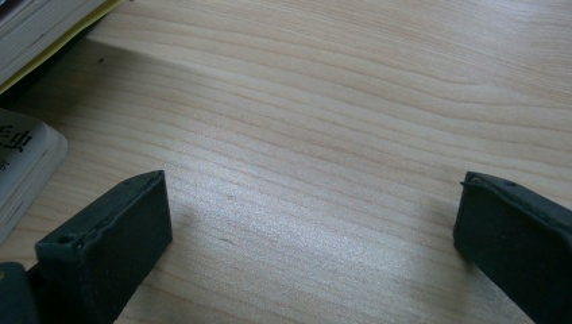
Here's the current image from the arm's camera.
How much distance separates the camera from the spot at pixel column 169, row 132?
~114 millimetres

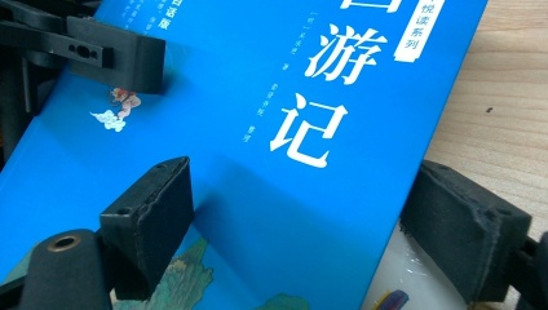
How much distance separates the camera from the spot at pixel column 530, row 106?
~110 millimetres

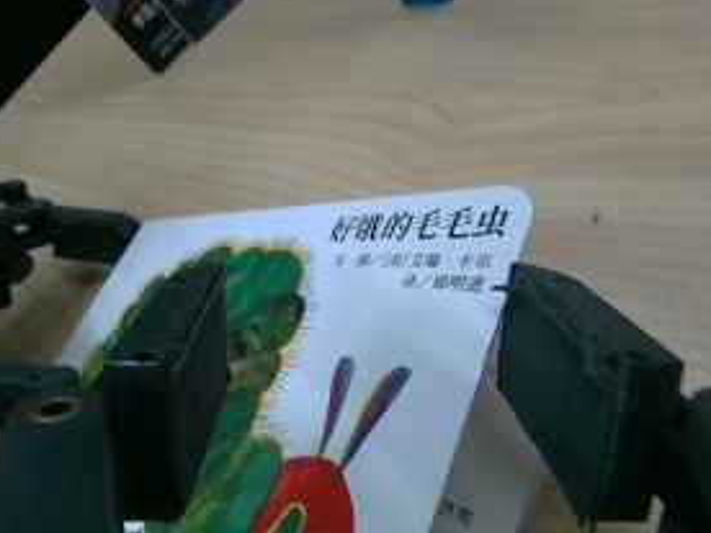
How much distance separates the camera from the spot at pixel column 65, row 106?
~411 millimetres

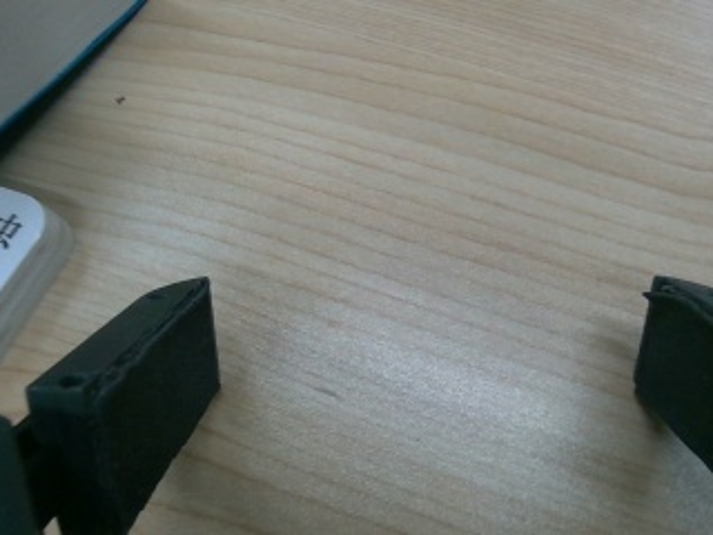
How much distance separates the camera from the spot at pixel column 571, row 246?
~110 millimetres

